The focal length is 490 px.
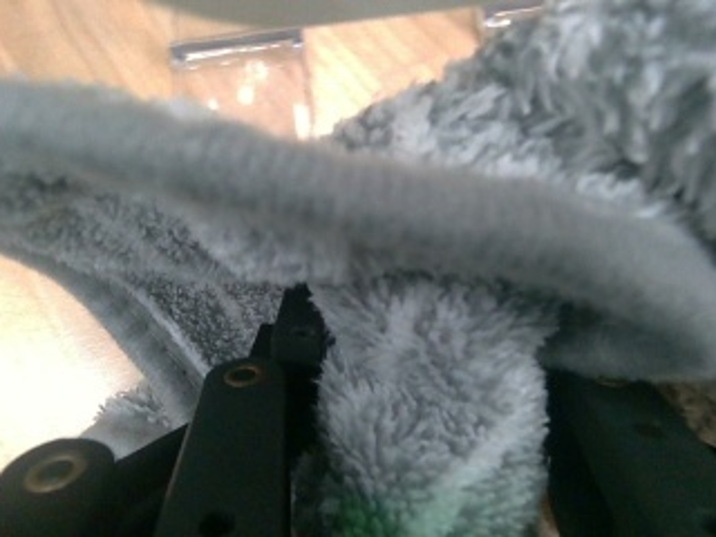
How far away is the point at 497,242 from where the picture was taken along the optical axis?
2.67 inches

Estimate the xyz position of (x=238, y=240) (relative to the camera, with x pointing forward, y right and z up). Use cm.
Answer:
(8.5, -2.1, 0.5)

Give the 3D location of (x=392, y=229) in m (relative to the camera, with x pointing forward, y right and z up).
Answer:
(0.071, 0.005, 0.006)

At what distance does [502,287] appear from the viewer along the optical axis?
0.07 m

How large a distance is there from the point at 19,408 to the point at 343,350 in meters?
0.10

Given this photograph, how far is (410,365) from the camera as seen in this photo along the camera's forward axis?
0.232ft

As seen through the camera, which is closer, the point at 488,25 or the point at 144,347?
the point at 144,347

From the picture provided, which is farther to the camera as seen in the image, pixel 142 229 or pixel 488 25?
pixel 488 25

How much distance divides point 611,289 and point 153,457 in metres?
0.07

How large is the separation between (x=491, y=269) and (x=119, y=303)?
0.267ft

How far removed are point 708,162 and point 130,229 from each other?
3.73 inches

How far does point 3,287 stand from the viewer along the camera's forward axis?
0.443ft

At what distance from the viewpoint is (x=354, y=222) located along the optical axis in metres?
0.07

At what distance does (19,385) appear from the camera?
0.13 meters

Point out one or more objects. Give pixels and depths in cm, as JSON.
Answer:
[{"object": "cloth", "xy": [506, 236], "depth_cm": 6.7}]

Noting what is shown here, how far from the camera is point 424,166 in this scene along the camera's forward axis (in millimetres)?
70

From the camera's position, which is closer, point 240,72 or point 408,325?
point 408,325

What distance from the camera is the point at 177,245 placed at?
0.310 ft
